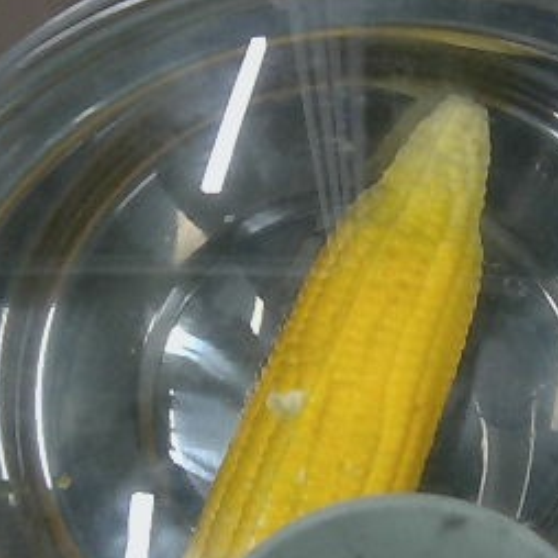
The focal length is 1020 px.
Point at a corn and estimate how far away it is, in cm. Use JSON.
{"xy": [348, 403], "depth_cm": 24.5}
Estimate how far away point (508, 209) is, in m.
0.270
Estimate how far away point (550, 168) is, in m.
0.254
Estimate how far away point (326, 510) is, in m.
0.161
